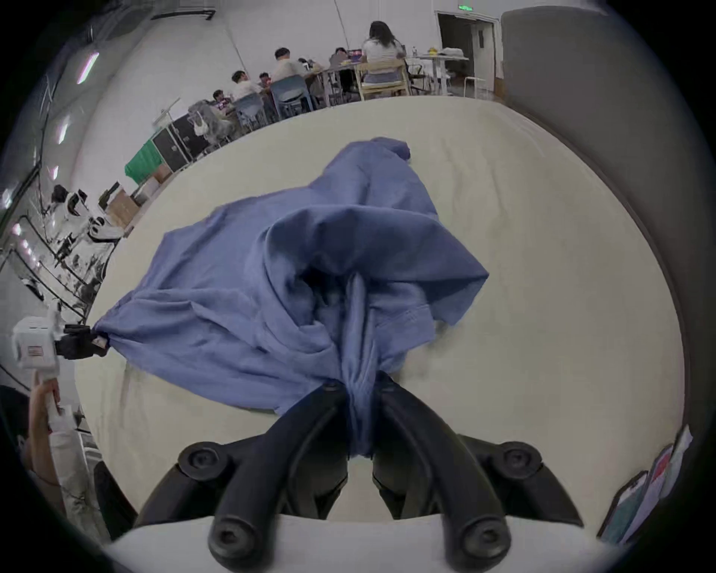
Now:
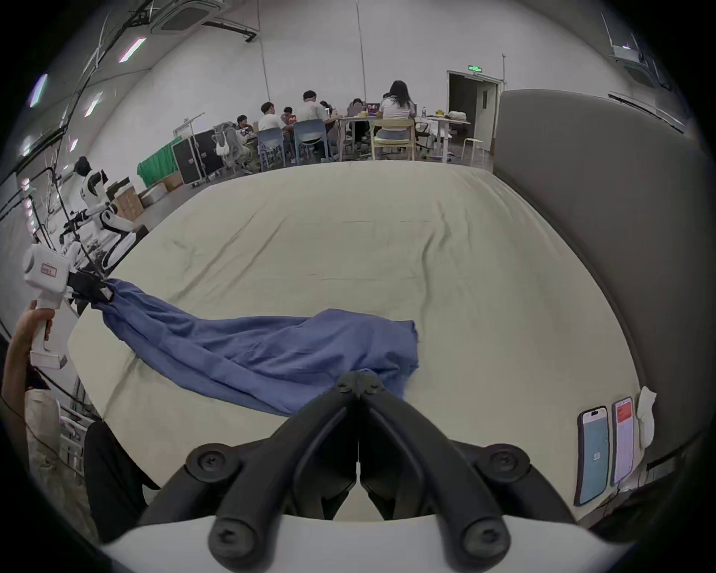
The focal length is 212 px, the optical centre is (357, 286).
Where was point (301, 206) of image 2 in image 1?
[253, 173]
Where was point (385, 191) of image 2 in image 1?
[364, 132]
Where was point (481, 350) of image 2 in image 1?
[518, 433]
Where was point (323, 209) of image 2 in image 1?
[277, 171]
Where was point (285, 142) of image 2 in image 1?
[265, 106]
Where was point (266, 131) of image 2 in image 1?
[242, 99]
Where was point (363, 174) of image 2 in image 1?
[339, 118]
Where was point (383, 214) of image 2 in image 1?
hidden
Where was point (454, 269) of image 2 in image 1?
[476, 250]
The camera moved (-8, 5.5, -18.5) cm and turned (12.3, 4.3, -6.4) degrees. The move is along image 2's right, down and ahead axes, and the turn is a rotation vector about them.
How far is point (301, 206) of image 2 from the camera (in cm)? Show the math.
Same point in image 1: (253, 173)
Lens distortion: too large to triangulate
Estimated depth ≈ 66.6 cm
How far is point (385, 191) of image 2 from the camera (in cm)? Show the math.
Same point in image 1: (364, 132)
Lens distortion: too large to triangulate
Estimated depth ≈ 70.1 cm
